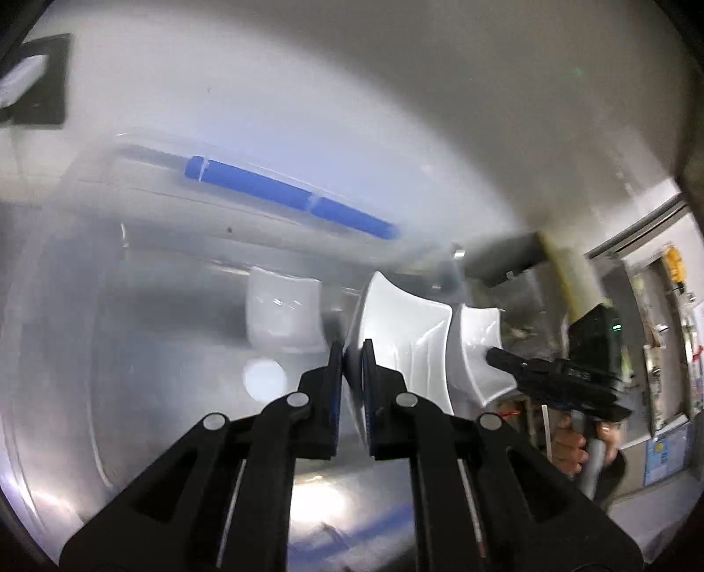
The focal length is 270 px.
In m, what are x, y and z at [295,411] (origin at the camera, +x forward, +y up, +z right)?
(0.073, -0.036, -0.016)

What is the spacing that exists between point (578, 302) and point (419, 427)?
0.477 meters

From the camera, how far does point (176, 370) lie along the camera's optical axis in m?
0.217

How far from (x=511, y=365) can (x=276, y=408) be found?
24.9cm

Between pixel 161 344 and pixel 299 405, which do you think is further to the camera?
pixel 161 344

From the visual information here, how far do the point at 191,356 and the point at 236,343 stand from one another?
52 mm

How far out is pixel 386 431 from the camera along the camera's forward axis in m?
0.070

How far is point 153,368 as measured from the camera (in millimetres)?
202

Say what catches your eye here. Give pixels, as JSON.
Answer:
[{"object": "white dish", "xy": [398, 335]}, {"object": "clear bin", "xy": [145, 282]}]

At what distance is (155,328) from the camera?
0.218 meters

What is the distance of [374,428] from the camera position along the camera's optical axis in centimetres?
7.1

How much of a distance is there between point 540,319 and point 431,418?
471 mm

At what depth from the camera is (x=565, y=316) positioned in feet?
1.208

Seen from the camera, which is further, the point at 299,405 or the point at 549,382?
the point at 549,382

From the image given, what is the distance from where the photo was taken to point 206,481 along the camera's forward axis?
0.046m

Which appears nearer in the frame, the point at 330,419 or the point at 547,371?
the point at 330,419

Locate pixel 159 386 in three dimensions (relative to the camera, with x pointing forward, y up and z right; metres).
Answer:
(0.199, -0.092, -0.179)

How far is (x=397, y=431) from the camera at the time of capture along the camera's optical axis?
2.74 inches
